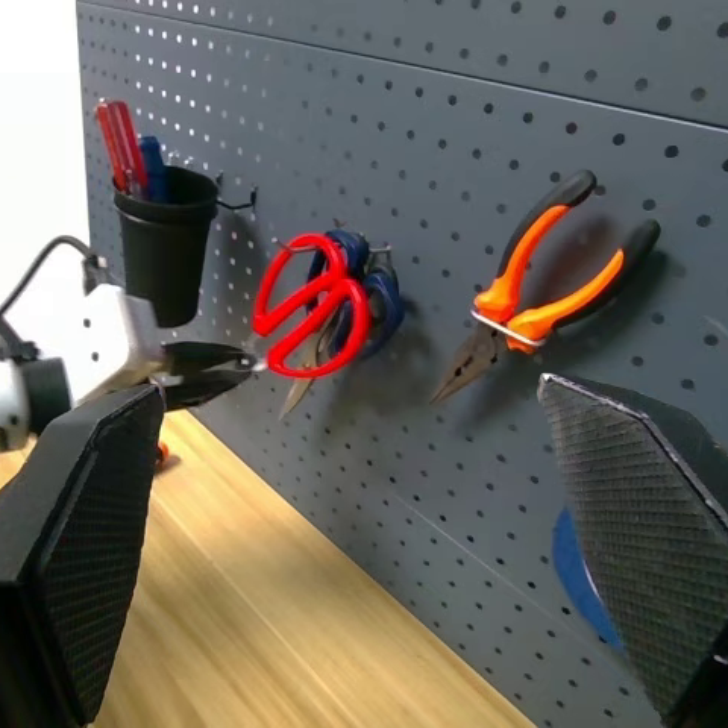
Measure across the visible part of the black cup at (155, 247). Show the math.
Real span ≈ 6.6 cm
Edge pixels: (123, 247), (205, 247)
Apparent span = 205 − 123 = 82 px
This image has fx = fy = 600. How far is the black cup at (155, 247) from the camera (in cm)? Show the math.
Depth = focal length × real span / apparent span = 600 × 6.6 / 82 = 48.3 cm
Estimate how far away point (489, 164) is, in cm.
33.7
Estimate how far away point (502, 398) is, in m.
0.375
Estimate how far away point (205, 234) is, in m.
0.475
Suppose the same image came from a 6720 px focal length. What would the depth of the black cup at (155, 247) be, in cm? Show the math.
Depth = focal length × real span / apparent span = 6720 × 6.6 / 82 = 540.9 cm
